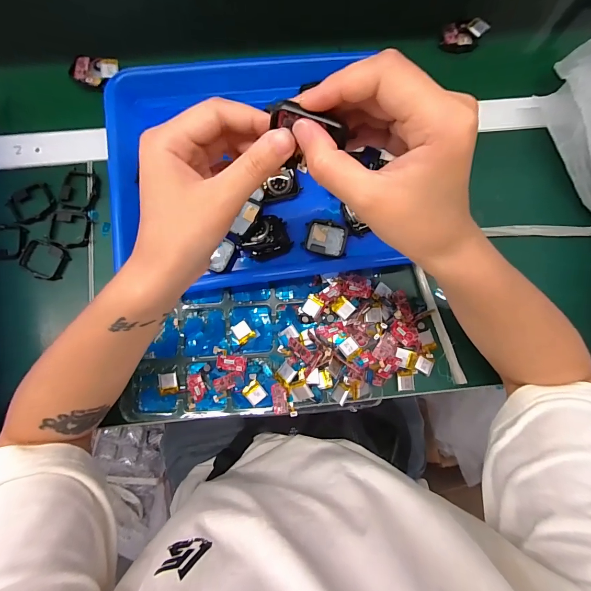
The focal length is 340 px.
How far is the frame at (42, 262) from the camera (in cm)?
36.6
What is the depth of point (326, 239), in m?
0.35
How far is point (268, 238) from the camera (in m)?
0.33
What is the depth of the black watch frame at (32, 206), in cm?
37.2
